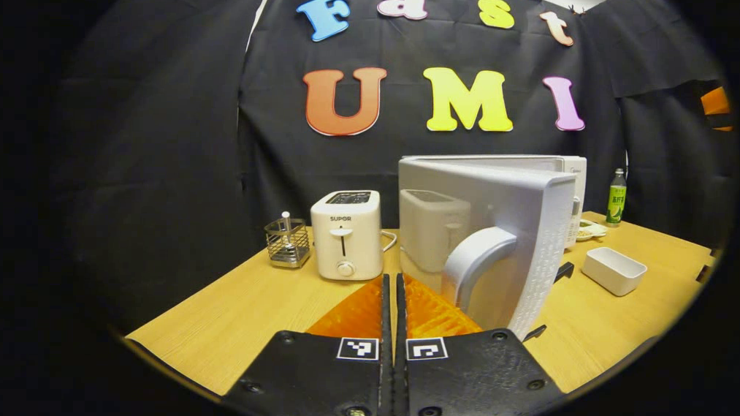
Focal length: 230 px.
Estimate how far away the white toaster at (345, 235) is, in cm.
39.0
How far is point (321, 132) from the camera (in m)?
0.761
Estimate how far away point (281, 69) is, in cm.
72.1
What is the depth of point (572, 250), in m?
0.424
